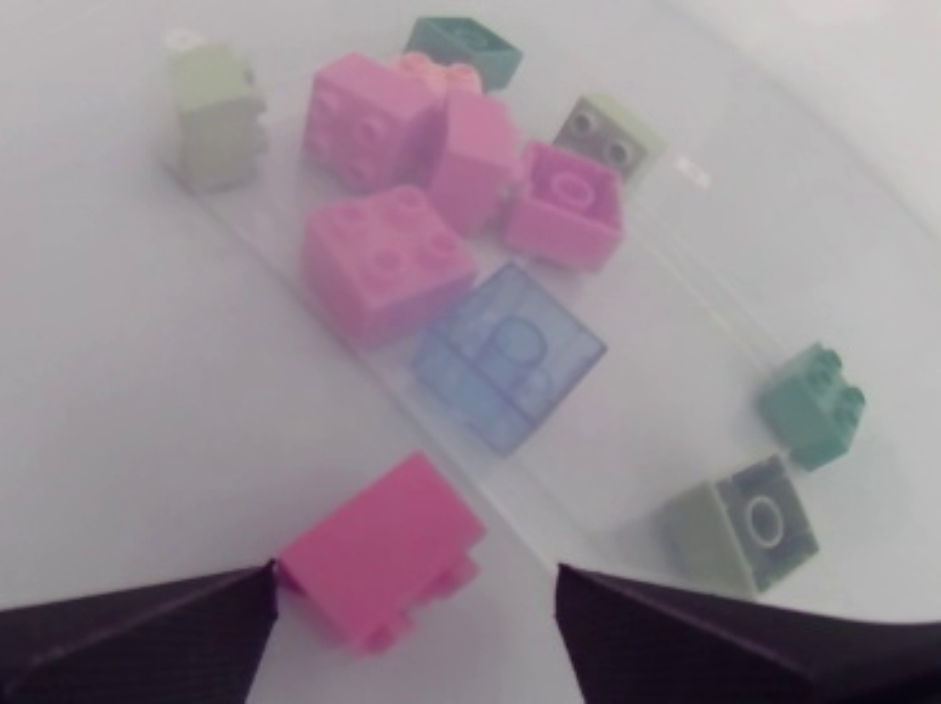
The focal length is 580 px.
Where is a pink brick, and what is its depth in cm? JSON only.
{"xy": [378, 554], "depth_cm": 9.3}
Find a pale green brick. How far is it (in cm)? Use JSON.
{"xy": [218, 116], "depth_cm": 12.6}
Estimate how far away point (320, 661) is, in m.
0.111
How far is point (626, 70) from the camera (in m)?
0.262
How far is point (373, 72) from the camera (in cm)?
14.0
